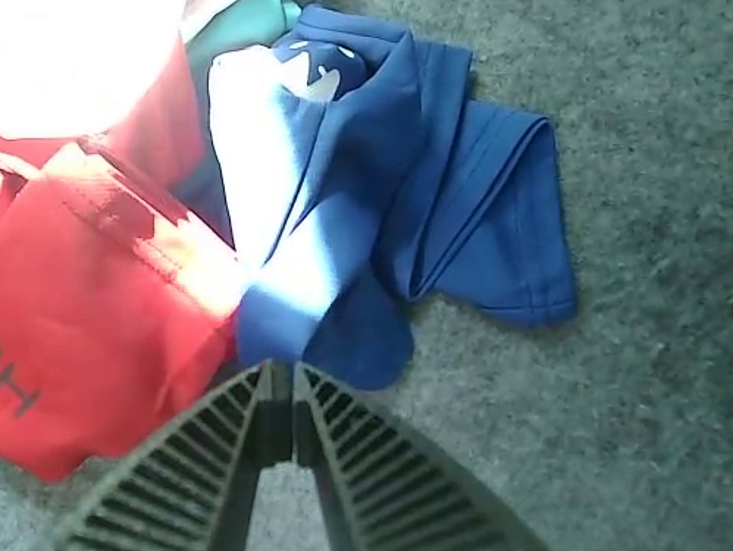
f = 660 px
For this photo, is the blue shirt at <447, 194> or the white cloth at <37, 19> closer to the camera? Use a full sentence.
In the comparison between the blue shirt at <447, 194> and the white cloth at <37, 19>, the closer to the camera is the white cloth.
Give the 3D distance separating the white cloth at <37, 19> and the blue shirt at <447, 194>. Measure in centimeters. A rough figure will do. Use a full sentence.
As the crow flies, the white cloth at <37, 19> to the blue shirt at <447, 194> is 16 centimeters.
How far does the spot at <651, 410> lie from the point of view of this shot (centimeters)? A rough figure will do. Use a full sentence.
The spot at <651, 410> lies at roughly 28 centimeters from the camera.
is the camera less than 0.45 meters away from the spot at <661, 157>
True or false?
True
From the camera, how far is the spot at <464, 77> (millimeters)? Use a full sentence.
The z-distance from the camera to the spot at <464, 77> is 284 millimeters.
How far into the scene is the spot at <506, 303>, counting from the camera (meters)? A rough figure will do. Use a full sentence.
From the viewpoint of this photo, the spot at <506, 303> is 0.27 meters away.
